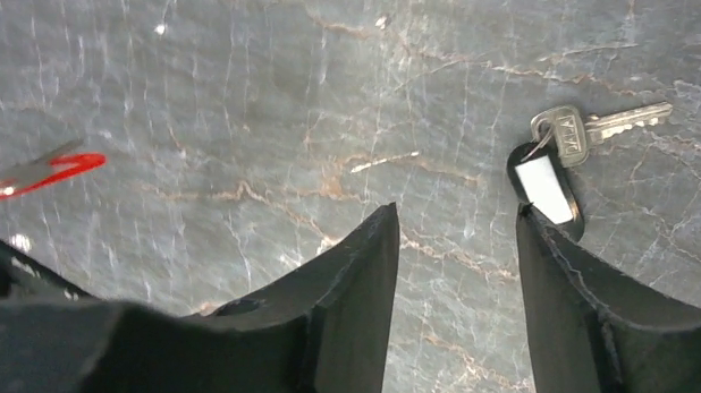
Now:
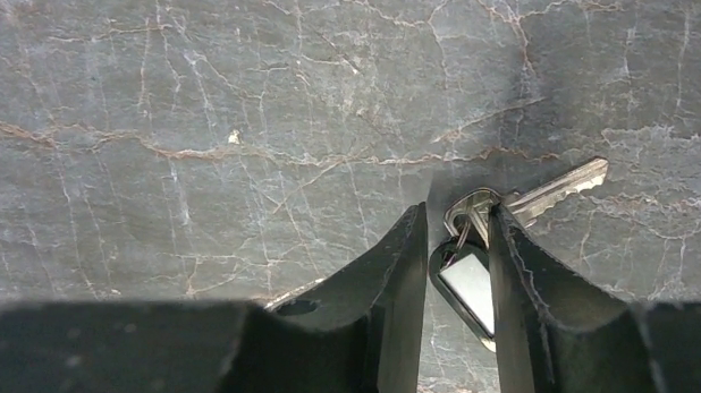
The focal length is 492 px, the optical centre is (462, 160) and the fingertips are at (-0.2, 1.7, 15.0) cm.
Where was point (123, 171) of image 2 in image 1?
[283, 30]
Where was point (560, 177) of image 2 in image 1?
[632, 111]
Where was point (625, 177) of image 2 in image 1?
[683, 122]
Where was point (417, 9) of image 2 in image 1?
out of view
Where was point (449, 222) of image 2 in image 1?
[535, 127]
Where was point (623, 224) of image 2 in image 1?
[671, 161]
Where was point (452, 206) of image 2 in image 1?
[540, 115]
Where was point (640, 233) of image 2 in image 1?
[682, 171]
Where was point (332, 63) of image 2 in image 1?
out of view
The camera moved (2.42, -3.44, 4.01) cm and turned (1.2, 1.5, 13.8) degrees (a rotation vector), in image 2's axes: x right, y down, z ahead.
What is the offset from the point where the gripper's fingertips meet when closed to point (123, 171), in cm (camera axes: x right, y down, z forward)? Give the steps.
Match in image 1: (283, 30)
Lens distortion: small
Corrected for the turn = (283, 30) rotated by (-1.2, -1.5, -13.8) degrees = (244, 88)
Parallax in x = 244 - 123 = 121 px
Pixels from centre = 244 - 462 = -218 px
Depth = (focal length * move right - pixels from centre * move ahead) / parallax = (492 * 2.42 - (-218) * 4.01) / 121 = (1190.64 - (-874.18)) / 121 = 2064.82 / 121 = 17.1 cm
Right of the camera ≈ -12.0 cm
Down from the camera ≈ 0.4 cm
Offset = (right, down, depth) - fingertips = (-12.0, 0.4, 17.1) - (-0.2, 1.7, 15.0) = (-11.8, -1.3, 2.1) cm
Is that point where the fingertips would close? no
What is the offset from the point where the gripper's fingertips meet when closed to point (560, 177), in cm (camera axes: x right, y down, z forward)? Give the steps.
Match in image 1: (632, 111)
Lens distortion: small
Corrected for the turn = (632, 111) rotated by (-1.2, -1.5, -13.8) degrees = (602, 85)
Parallax in y = 85 - 177 = -92 px
Pixels from centre = 85 - 160 = -75 px
Depth = (focal length * move down - pixels from centre * move ahead) / parallax = (492 * (-3.44) - (-75) * 4.01) / (-92) = (-1692.48 - (-300.75)) / (-92) = -1391.73 / (-92) = 15.1 cm
Right of the camera = (x - centre x) * depth / focal length = (560 - 462) * 15.1 / 492 = 3.0 cm
Down from the camera = (y - centre y) * depth / focal length = (177 - 160) * 15.1 / 492 = 0.5 cm
Offset = (right, down, depth) - fingertips = (3.0, 0.5, 15.1) - (-0.2, 1.7, 15.0) = (3.2, -1.2, 0.1) cm
Is that point where the fingertips would close? maybe
